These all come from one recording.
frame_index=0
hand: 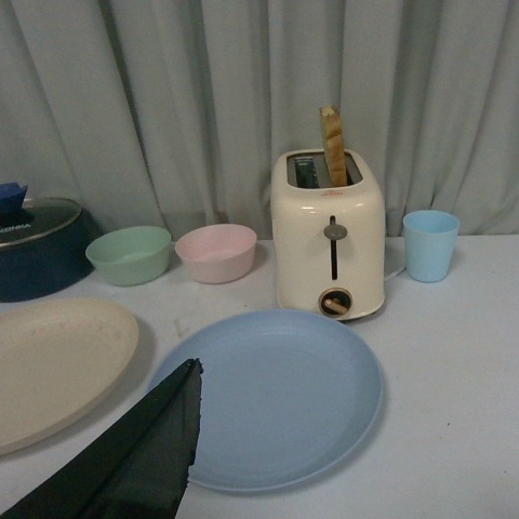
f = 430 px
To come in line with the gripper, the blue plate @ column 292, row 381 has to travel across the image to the right.
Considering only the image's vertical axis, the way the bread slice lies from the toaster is up.
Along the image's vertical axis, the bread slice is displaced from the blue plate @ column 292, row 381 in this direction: up.
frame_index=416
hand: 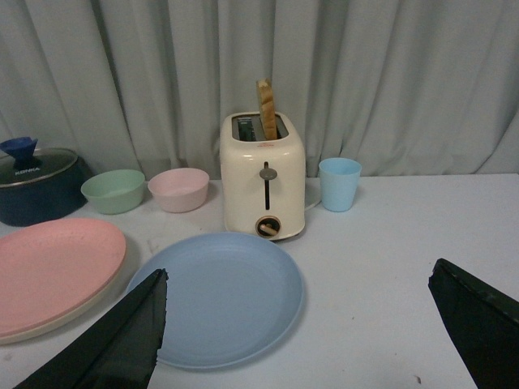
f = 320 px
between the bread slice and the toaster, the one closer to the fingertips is the toaster.
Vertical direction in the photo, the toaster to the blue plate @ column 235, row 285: down.
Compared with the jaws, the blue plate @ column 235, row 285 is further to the left in the image.
